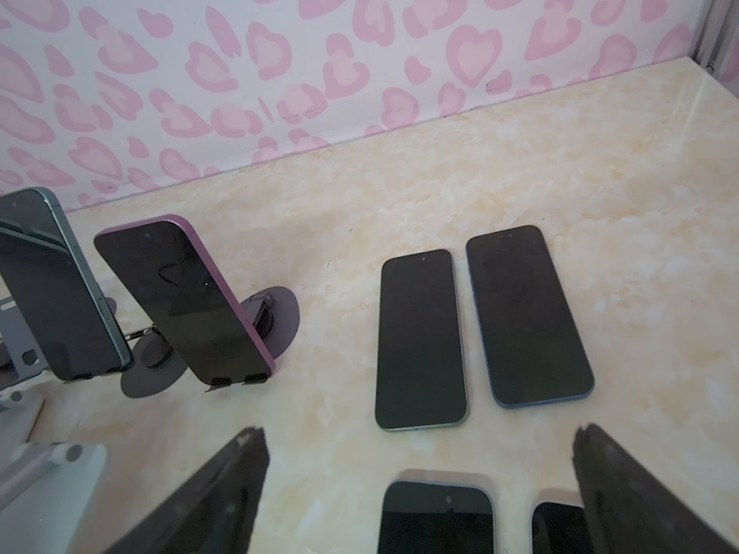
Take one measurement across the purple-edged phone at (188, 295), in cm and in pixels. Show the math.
Physical span ≈ 14.8 cm
Edge pixels: (133, 223), (253, 382)
Span in the image = √((253 - 133)² + (382 - 223)²) = 199 px
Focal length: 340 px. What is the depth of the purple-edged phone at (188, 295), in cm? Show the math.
Depth = focal length × physical span / span in the image = 340 × 14.8 / 199 = 25.3 cm
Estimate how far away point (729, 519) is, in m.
0.185
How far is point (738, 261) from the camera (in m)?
0.266
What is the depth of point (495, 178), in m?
0.383
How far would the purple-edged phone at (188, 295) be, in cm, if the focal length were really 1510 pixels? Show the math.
Depth = focal length × physical span / span in the image = 1510 × 14.8 / 199 = 112.3 cm
